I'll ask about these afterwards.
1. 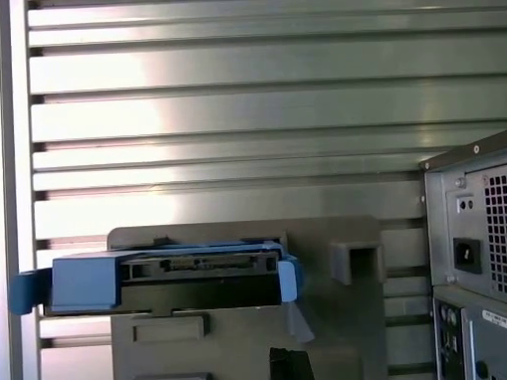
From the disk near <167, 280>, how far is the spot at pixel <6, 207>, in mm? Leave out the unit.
231
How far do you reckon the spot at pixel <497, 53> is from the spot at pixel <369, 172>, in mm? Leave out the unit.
152
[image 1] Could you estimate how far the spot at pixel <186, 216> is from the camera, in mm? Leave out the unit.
322
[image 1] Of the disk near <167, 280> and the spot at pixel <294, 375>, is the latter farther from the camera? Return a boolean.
false
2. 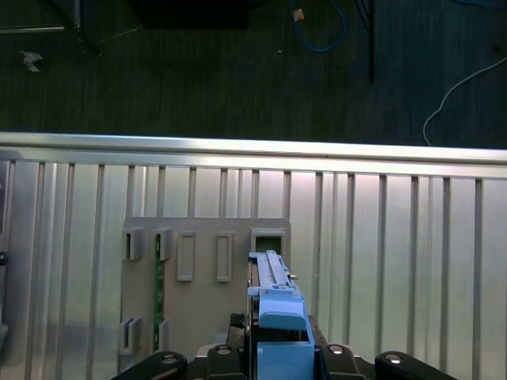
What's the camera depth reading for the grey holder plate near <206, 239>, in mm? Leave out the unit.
378
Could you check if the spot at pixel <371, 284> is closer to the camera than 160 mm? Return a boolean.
false
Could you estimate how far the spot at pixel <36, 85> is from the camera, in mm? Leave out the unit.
1262
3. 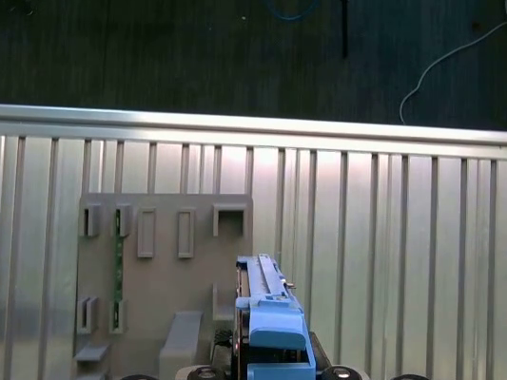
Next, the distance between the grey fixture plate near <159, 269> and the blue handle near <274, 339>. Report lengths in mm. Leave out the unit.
350
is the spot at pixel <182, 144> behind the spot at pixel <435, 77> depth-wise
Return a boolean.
false
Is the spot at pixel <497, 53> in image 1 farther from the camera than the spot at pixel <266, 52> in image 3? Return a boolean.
false
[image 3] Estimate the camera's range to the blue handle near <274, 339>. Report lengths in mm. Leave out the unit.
114
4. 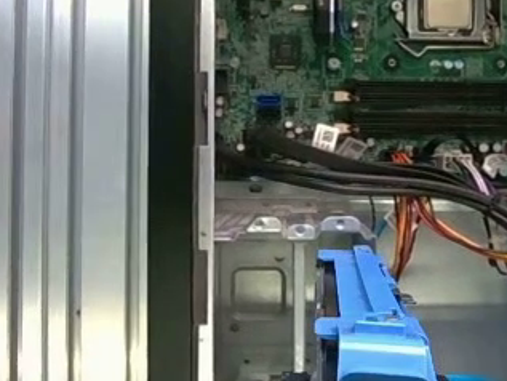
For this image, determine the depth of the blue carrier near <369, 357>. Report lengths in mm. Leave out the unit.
114
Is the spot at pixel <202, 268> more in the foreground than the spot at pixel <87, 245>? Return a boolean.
true
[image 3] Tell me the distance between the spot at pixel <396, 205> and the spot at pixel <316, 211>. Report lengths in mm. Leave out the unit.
104
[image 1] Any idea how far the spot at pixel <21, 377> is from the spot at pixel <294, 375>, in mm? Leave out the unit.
294
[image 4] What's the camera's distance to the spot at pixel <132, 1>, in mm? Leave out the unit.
442
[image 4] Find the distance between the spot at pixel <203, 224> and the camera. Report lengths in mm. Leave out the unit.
275
